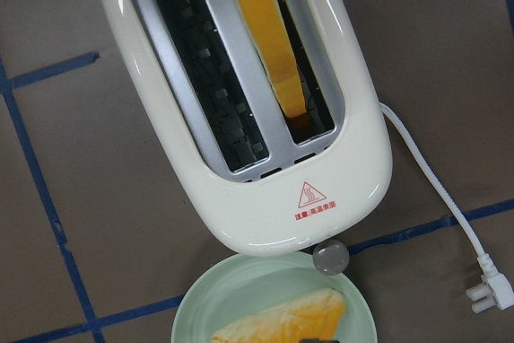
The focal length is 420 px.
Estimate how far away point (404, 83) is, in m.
0.392
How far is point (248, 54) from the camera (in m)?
0.241
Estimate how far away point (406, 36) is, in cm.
38.7
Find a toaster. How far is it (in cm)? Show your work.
Pixel: (269, 180)
Edge pixels: (162, 146), (362, 53)
Apparent span = √((362 - 162)² + (146 - 53)²) = 221 px
Real span ≈ 12.8 cm
Depth = focal length × real span / apparent span = 420 × 12.8 / 221 = 24.3 cm
